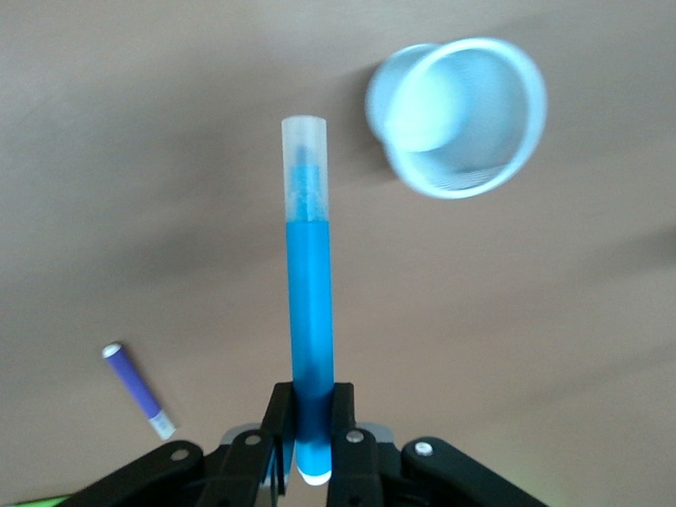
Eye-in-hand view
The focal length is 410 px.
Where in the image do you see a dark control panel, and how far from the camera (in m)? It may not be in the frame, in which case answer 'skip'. skip
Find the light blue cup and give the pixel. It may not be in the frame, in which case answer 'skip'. (457,117)
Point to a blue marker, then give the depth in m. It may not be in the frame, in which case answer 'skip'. (308,286), 0.137 m
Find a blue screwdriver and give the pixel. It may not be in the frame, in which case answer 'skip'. skip
